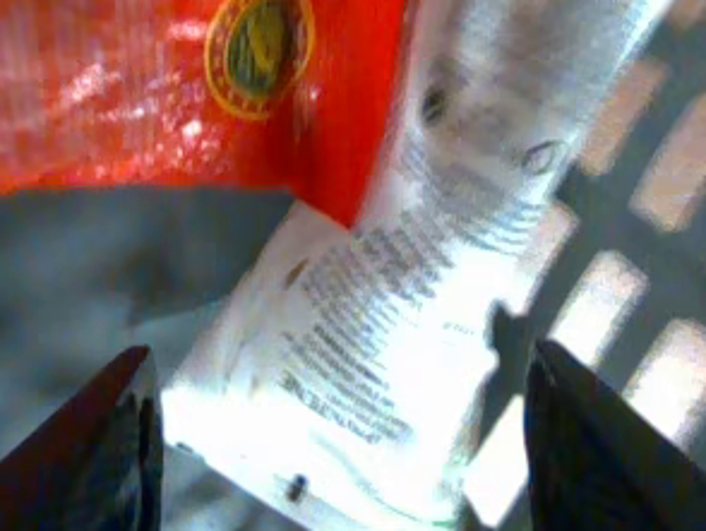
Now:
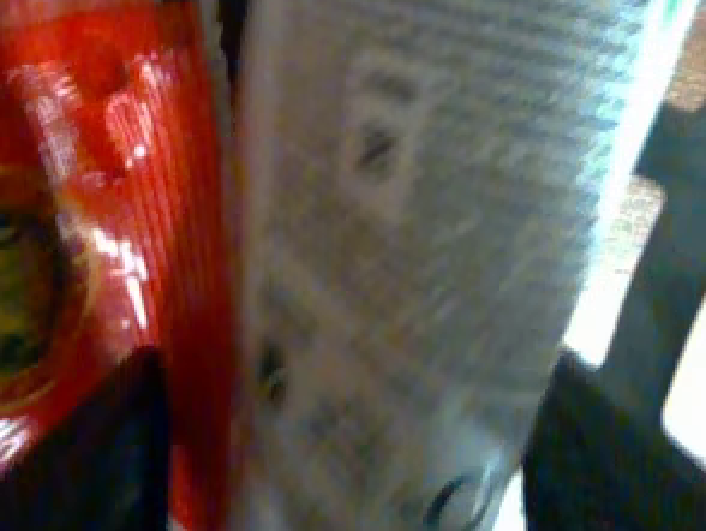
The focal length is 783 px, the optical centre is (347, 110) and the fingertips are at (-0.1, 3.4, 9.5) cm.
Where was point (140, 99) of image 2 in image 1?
out of view
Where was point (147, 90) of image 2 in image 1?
out of view
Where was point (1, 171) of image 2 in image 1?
out of view
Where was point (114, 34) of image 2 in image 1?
out of view
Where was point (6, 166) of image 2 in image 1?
out of view
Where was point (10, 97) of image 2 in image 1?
out of view
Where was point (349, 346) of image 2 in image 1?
[493, 79]
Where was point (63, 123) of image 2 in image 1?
out of view
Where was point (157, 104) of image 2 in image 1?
out of view
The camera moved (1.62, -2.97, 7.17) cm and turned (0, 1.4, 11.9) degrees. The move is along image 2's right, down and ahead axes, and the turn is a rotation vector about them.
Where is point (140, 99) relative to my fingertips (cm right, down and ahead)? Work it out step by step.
In image 1: out of view, so can't triangulate
Depth by eye ≈ 8.5 cm
Right of the camera = (x - centre x) · depth / focal length = (140 - 347) · 8.5 / 783 = -2.2 cm
Down from the camera = (y - centre y) · depth / focal length = (99 - 110) · 8.5 / 783 = -0.1 cm
From the fingertips = (right, down, depth) - fingertips = (-2.2, -0.1, 8.5) - (-0.1, 3.4, 9.5) = (-2.1, -3.5, -1.0) cm
Is that point where the fingertips would close? no
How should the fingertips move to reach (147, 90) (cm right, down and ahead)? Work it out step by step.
In image 1: out of view, so can't triangulate
Depth by eye ≈ 8.4 cm
Right of the camera = (x - centre x) · depth / focal length = (147 - 347) · 8.4 / 783 = -2.1 cm
Down from the camera = (y - centre y) · depth / focal length = (90 - 110) · 8.4 / 783 = -0.2 cm
From the fingertips = (right, down, depth) - fingertips = (-2.1, -0.2, 8.4) - (-0.1, 3.4, 9.5) = (-2.0, -3.6, -1.1) cm
Is that point where the fingertips would close? no
